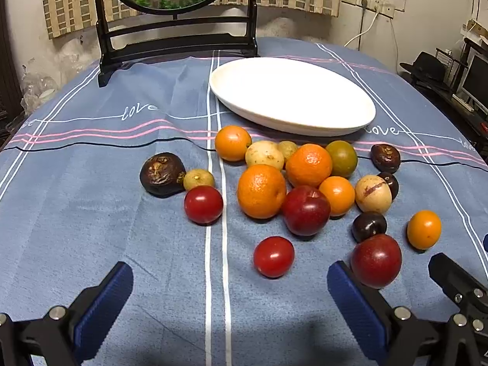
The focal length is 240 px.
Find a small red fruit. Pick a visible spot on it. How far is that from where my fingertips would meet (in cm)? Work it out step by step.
Where the fingertips would meet: pixel (228, 256), depth ~ 13.1 cm
Small red fruit: pixel (202, 201), depth ~ 18.5 cm
Forward = object depth - fingertip depth = 18.5 - 13.1 = 5.4 cm
Right of the fingertips ~ -2.1 cm
Down from the fingertips ~ -2.9 cm
Total distance = sqrt(forward**2 + right**2 + down**2) = sqrt(5.4**2 + (-2.1)**2 + (-2.9)**2) = 6.5 cm
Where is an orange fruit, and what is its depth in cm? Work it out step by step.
Location: (260, 191)
Edge pixels: (261, 164), (261, 219)
Span in pixels = 219 - 164 = 55 px
True span ~ 4.4 cm
Depth = focal length * true span / span in pixels = 240 * 4.4 / 55 = 19.2 cm
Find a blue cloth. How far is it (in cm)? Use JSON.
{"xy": [45, 224], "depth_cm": 19.1}
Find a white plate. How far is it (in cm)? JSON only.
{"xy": [282, 94], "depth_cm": 35.3}
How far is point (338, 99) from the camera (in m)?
0.35
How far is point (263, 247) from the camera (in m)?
0.16
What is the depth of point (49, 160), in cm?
25.5
